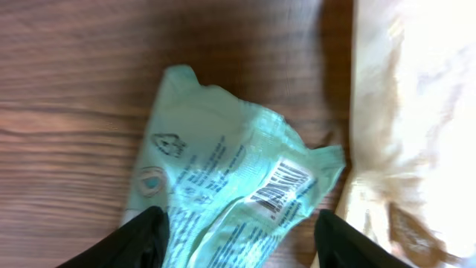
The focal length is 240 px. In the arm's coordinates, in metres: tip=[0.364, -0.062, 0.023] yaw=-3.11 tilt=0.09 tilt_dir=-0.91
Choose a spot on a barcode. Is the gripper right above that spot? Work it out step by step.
Barcode: at (290, 176)
Spot straight below the gripper: (237, 203)
Offset right in the picture: about 0.021 m
Offset up in the picture: about 0.011 m
Picture right, in the arm's axes = (cos(yaw), sin(yaw)) = (cos(-3.11), sin(-3.11)) = (-1.000, -0.032)
Picture up, in the arm's axes = (-sin(yaw), cos(yaw)) = (0.032, -1.000)
Move = offset right * picture right + offset up * picture up = 0.021 * (-1.000, -0.032) + 0.011 * (0.032, -1.000) = (-0.021, -0.012) m
Goal = tip + move = (0.364, -0.062) + (-0.021, -0.012) = (0.343, -0.074) m
Distance to move = sqrt((-0.021)^2 + (-0.012)^2) = 0.024 m
Lined up (within 0.02 m)? 0.024 >= 0.02, so no
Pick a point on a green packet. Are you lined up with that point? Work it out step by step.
Green packet: at (228, 170)
Spot straight below the gripper: (237, 203)
Offset right in the picture: about -0.004 m
Offset up in the picture: about 0.017 m
Picture right, in the arm's axes = (cos(yaw), sin(yaw)) = (cos(-3.11), sin(-3.11)) = (-1.000, -0.032)
Picture up, in the arm's axes = (-sin(yaw), cos(yaw)) = (0.032, -1.000)
Move = offset right * picture right + offset up * picture up = -0.004 * (-1.000, -0.032) + 0.017 * (0.032, -1.000) = (0.005, -0.017) m
Goal = tip + move = (0.364, -0.062) + (0.005, -0.017) = (0.369, -0.079) m
Distance to move = sqrt(0.005^2 + (-0.017)^2) = 0.018 m
Lined up (within 0.02 m)? 0.018 < 0.02, so yes
